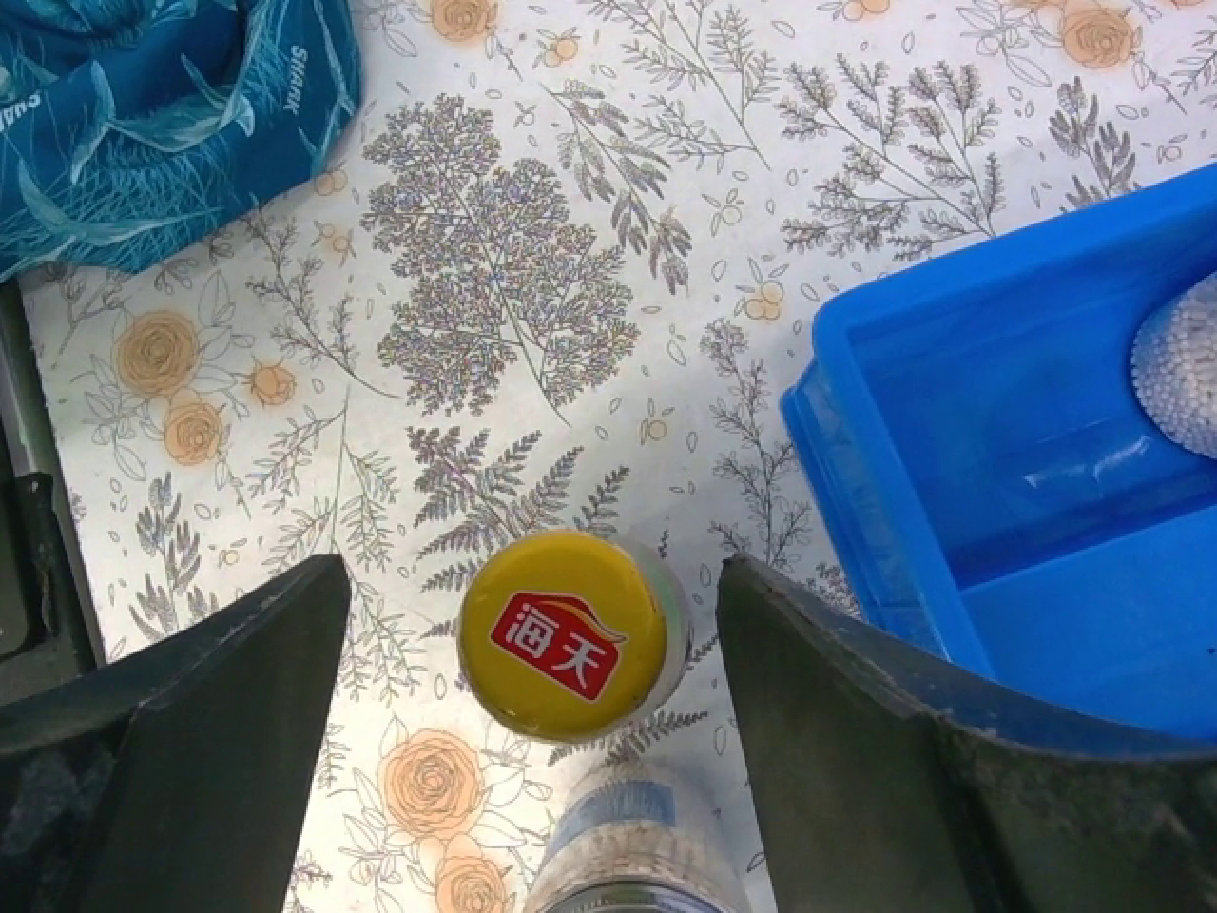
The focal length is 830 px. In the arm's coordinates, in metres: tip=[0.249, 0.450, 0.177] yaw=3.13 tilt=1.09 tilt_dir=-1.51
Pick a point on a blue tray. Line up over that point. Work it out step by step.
Blue tray: at (1098, 565)
Where the gripper would land: (528, 566)
Error right in the image ~ 0.180 m
Error up in the image ~ 0.012 m
Image right, in the arm's axes = (cos(yaw), sin(yaw)) = (cos(3.13), sin(3.13)) = (-1.000, 0.012)
Image up, in the arm's axes = (-sin(yaw), cos(yaw)) = (-0.012, -1.000)
Move = error right * image right + error up * image up = 0.180 * (-1.000, 0.012) + 0.012 * (-0.012, -1.000) = (-0.180, -0.010) m
Target = tip + move = (0.249, 0.450) + (-0.180, -0.010) = (0.069, 0.440) m
Length of the move = sqrt((-0.180)**2 + (-0.010)**2) = 0.180 m
Already lined up (within 0.02 m)? 0.180 >= 0.02, so no
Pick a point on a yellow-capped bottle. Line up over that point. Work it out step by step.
Yellow-capped bottle: at (573, 619)
Where the gripper would land: (528, 566)
Error right in the image ~ 0.010 m
Error up in the image ~ -0.010 m
Image right, in the arm's axes = (cos(yaw), sin(yaw)) = (cos(3.13), sin(3.13)) = (-1.000, 0.012)
Image up, in the arm's axes = (-sin(yaw), cos(yaw)) = (-0.012, -1.000)
Move = error right * image right + error up * image up = 0.010 * (-1.000, 0.012) + (-0.010) * (-0.012, -1.000) = (-0.010, 0.010) m
Target = tip + move = (0.249, 0.450) + (-0.010, 0.010) = (0.239, 0.460) m
Length of the move = sqrt((-0.010)**2 + 0.010**2) = 0.014 m
Already lined up (within 0.02 m)? 0.014 < 0.02, so yes
